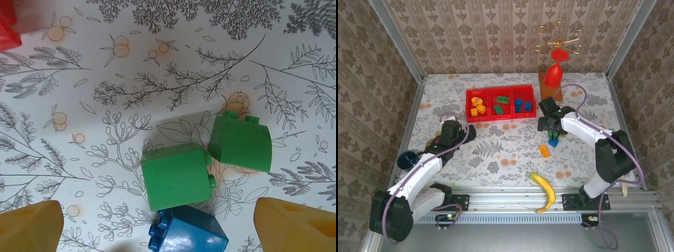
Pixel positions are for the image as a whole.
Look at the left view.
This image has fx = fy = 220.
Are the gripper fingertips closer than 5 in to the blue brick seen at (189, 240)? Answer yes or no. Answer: Yes.
